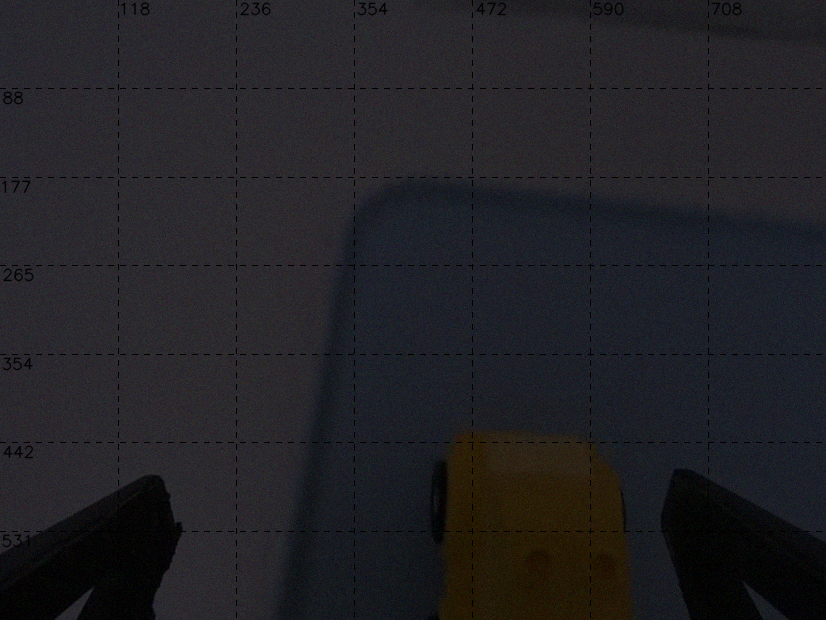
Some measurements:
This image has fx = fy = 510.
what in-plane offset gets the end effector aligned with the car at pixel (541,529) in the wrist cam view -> Jog 3.3 centimetres right and 3.8 centimetres down.
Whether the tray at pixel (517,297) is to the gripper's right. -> Yes
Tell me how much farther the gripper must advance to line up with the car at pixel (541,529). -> 2.6 centimetres in the pointing direction.
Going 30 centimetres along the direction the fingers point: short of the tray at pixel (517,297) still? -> No
